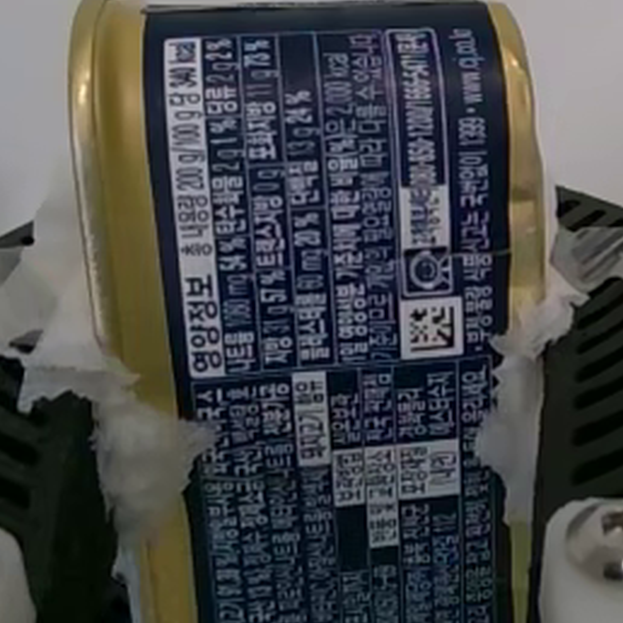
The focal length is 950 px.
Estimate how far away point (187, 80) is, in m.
0.09
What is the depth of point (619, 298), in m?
0.11
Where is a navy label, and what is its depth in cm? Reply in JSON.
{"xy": [327, 143], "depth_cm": 9.7}
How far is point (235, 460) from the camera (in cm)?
10.1
